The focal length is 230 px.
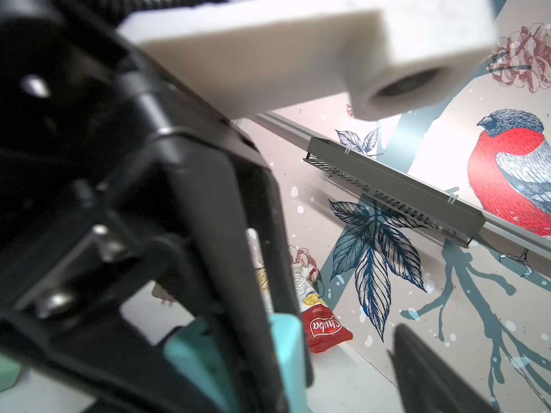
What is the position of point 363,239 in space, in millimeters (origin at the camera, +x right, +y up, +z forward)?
(252, -88, 648)

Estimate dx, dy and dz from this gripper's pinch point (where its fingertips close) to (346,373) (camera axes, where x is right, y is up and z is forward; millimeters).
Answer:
(144, -277, 384)

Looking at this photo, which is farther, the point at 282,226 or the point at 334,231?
the point at 334,231

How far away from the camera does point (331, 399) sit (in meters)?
0.399

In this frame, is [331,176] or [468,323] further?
[331,176]

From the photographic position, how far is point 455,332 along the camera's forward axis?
20.29 inches

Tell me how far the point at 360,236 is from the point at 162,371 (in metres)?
0.650

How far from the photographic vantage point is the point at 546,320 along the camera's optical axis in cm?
44.0

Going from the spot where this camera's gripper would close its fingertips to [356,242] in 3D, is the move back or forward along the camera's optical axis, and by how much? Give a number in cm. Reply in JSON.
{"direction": "forward", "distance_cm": 56.1}

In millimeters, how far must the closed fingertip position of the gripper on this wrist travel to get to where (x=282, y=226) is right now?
41

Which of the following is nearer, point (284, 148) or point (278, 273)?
point (278, 273)

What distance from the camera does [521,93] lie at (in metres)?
0.504

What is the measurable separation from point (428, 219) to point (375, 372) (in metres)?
0.358

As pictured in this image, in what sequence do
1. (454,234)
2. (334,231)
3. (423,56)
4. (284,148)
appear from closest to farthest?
(423,56), (454,234), (334,231), (284,148)

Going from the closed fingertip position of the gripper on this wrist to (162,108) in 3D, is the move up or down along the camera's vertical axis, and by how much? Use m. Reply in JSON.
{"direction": "up", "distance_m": 0.067}

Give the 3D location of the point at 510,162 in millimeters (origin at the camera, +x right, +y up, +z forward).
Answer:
(545, 97, 500)

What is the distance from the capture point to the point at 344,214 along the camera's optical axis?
685mm

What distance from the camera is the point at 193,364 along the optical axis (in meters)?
0.065

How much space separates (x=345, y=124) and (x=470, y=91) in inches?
12.67

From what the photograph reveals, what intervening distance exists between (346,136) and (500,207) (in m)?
0.418

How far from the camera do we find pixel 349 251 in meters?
0.664

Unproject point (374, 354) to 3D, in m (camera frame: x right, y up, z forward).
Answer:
(0.258, -0.361, 0.594)

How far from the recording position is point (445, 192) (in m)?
0.558

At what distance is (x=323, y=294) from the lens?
681 mm

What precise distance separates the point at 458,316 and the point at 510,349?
0.328 feet

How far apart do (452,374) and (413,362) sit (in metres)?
0.012

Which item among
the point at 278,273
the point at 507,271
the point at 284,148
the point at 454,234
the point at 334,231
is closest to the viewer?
the point at 278,273
